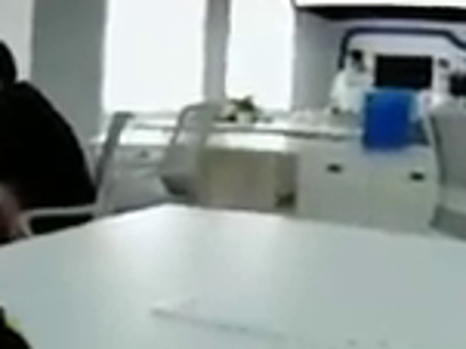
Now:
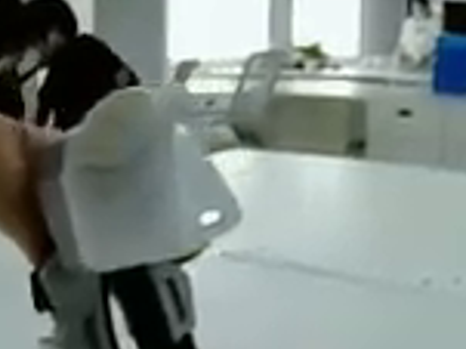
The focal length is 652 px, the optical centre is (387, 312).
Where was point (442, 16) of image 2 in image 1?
[374, 70]
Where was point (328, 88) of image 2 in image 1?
[260, 141]
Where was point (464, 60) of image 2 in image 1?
[395, 114]
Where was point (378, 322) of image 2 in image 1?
out of view
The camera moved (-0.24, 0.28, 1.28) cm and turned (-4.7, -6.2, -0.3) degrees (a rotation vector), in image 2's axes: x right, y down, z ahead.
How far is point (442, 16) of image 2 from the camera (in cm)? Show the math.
In image 1: (374, 70)
Lens distortion: too large to triangulate
Depth by eye ≈ 483.8 cm
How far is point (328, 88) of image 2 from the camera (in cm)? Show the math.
In image 1: (260, 141)
Lens distortion: too large to triangulate
Depth by eye ≈ 312.9 cm
